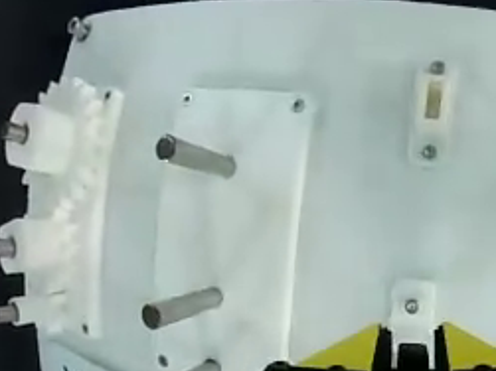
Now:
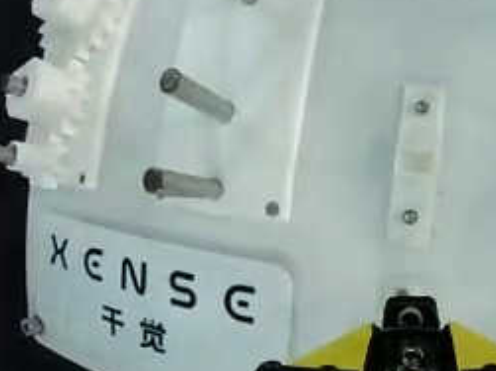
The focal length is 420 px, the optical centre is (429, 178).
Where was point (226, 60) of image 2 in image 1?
[208, 238]
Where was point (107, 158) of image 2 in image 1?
[107, 311]
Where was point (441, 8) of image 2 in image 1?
[436, 184]
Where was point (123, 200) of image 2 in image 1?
[127, 355]
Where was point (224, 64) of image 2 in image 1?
[207, 242]
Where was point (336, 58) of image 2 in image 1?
[322, 243]
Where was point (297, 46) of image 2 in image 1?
[279, 232]
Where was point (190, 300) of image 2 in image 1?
out of view
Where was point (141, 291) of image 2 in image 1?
out of view
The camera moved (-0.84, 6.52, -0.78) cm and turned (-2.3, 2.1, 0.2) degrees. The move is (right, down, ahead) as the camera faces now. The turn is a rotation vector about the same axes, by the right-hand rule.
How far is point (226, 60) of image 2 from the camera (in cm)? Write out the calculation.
Match in image 1: (208, 238)
Lens distortion: too large to triangulate
Depth by eye ≈ 14.9 cm
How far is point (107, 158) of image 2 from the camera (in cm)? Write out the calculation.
Match in image 1: (107, 311)
Lens distortion: too large to triangulate
Depth by eye ≈ 14.8 cm
